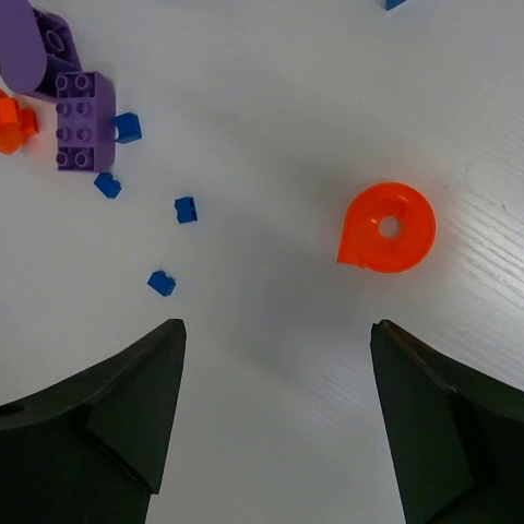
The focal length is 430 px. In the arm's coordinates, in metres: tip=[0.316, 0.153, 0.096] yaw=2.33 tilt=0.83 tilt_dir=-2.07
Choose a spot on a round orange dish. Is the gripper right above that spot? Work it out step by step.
Round orange dish: pixel (368, 248)
Where the gripper would land: (338, 289)
Error right in the picture ≈ 0.018 m
Error up in the picture ≈ 0.025 m
Picture right, in the arm's axes = (cos(yaw), sin(yaw)) = (cos(2.33), sin(2.33)) = (-0.688, 0.725)
Picture up, in the arm's axes = (-sin(yaw), cos(yaw)) = (-0.725, -0.688)
Move = error right × picture right + error up × picture up = 0.018 × (-0.688, 0.725) + 0.025 × (-0.725, -0.688) = (-0.031, -0.004) m
New position = tip + move = (0.316, 0.153) + (-0.031, -0.004) = (0.285, 0.149) m
Length of the move = √((-0.031)² + (-0.004)²) = 0.031 m
Lined up (within 0.02 m)? 0.031 ≥ 0.02, so no
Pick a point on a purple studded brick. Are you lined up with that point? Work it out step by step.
Purple studded brick: pixel (33, 48)
Where the gripper would land: (338, 289)
Error right in the picture ≈ -0.186 m
Error up in the picture ≈ 0.149 m
Picture right, in the arm's axes = (cos(yaw), sin(yaw)) = (cos(2.33), sin(2.33)) = (-0.688, 0.725)
Picture up, in the arm's axes = (-sin(yaw), cos(yaw)) = (-0.725, -0.688)
Move = error right × picture right + error up × picture up = -0.186 × (-0.688, 0.725) + 0.149 × (-0.725, -0.688) = (0.020, -0.237) m
New position = tip + move = (0.316, 0.153) + (0.020, -0.237) = (0.336, -0.084) m
Length of the move = √(0.020² + (-0.237)²) = 0.238 m
Lined up (within 0.02 m)? 0.238 ≥ 0.02, so no
